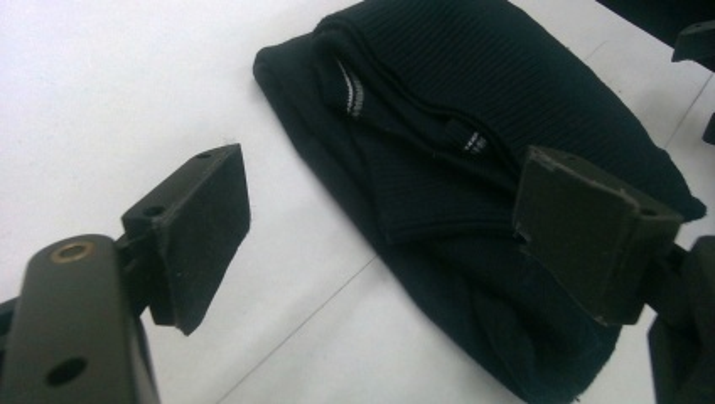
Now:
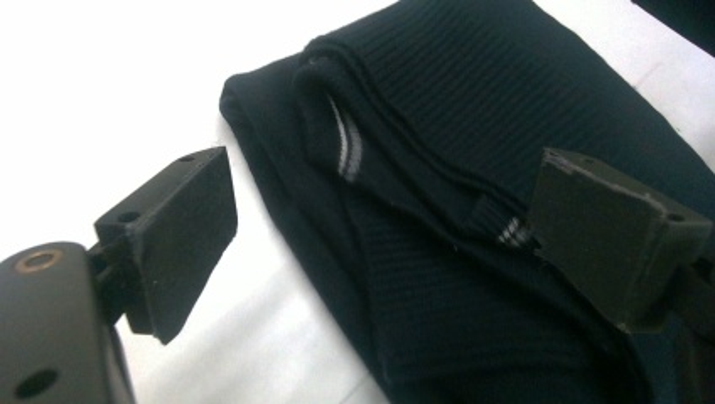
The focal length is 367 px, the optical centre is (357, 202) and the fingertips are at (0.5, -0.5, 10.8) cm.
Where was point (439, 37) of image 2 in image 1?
[419, 14]
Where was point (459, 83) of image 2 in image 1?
[434, 47]
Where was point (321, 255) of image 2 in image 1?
[335, 171]
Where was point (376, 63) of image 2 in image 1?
[372, 32]
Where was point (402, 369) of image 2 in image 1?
[399, 234]
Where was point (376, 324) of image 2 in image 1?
[380, 210]
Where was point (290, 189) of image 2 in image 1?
[311, 125]
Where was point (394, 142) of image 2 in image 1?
[387, 88]
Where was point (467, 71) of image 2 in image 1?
[440, 38]
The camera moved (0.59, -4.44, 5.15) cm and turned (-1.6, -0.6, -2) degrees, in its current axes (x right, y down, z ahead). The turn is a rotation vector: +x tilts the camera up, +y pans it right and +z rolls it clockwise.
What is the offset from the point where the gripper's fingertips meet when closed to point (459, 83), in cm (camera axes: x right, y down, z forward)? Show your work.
Match in image 1: (434, 47)
Lens distortion: small
Corrected for the turn = (434, 47) rotated by (1.6, 0.6, 2) degrees = (445, 37)
Shift in y = 37 − 83 = -46 px
Pixels from centre = 37 − 202 = -165 px
Depth = (focal length × move down − pixels from centre × move ahead) / shift = (367 × (-4.44) − (-165) × 5.15) / (-46) = (-1629.48 − (-849.75)) / (-46) = -779.73 / (-46) = 17.0 cm
Right of the camera = (x − centre x) × depth / focal length = (459 − 357) × 17.0 / 367 = 4.7 cm
Down from the camera = (y − centre y) × depth / focal length = (83 − 202) × 17.0 / 367 = -5.5 cm
From the fingertips = (right, down, depth) − fingertips = (4.7, -5.5, 17.0) − (0.5, -0.5, 10.8) = (4.2, -5.0, 6.2) cm
Would closing now pinch that exact spot? no
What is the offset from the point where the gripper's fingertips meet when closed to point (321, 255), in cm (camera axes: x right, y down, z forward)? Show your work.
Match in image 1: (335, 171)
Lens distortion: small
Corrected for the turn = (335, 171) rotated by (1.6, 0.6, 2) degrees = (340, 160)
Shift in y = 160 − 255 = -95 px
Pixels from centre = 160 − 202 = -42 px
Depth = (focal length × move down − pixels from centre × move ahead) / shift = (367 × (-4.44) − (-42) × 5.15) / (-95) = (-1629.48 − (-216.3)) / (-95) = -1413.18 / (-95) = 14.9 cm
Right of the camera = (x − centre x) × depth / focal length = (321 − 357) × 14.9 / 367 = -1.5 cm
Down from the camera = (y − centre y) × depth / focal length = (255 − 202) × 14.9 / 367 = 2.2 cm
From the fingertips = (right, down, depth) − fingertips = (-1.5, 2.2, 14.9) − (0.5, -0.5, 10.8) = (-2.0, 2.7, 4.1) cm
Would closing now pinch that exact spot? no
